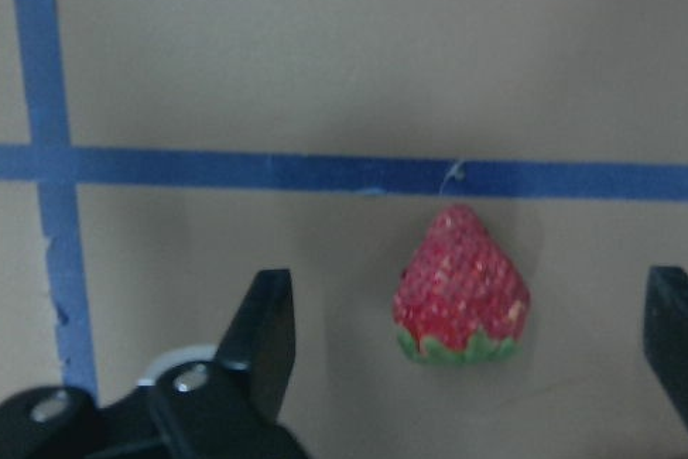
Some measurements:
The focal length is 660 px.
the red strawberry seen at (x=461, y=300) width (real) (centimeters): 2.8
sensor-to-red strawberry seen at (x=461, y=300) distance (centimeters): 14.5
